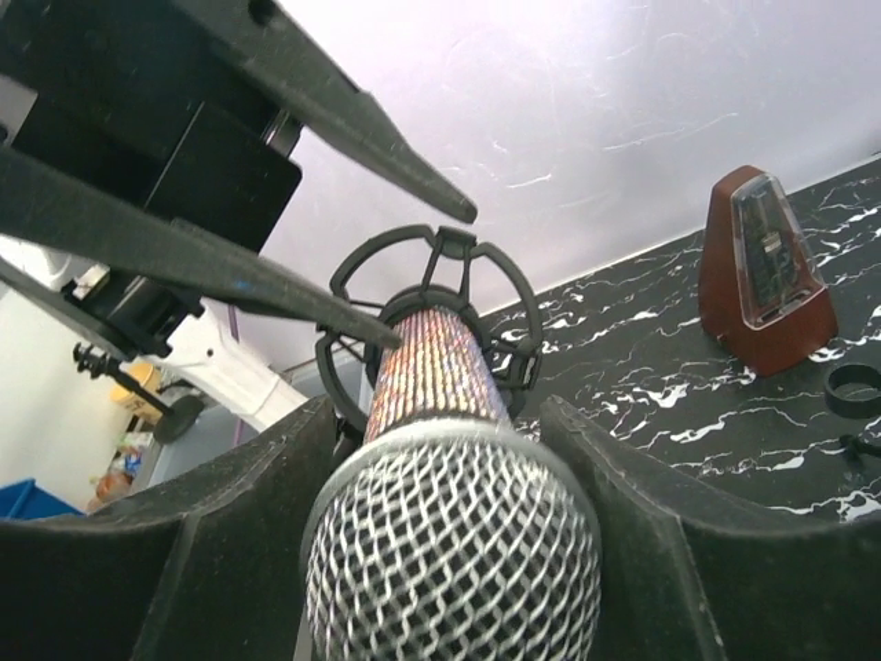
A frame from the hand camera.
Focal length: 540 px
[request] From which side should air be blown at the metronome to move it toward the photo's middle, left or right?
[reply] right
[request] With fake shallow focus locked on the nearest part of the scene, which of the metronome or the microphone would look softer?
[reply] the metronome
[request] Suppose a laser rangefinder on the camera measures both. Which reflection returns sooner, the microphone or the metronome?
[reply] the microphone
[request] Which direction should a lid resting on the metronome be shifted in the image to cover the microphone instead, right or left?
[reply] left
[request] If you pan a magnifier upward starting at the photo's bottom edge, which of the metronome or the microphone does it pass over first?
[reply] the microphone
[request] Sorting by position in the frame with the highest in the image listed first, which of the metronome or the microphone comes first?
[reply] the metronome
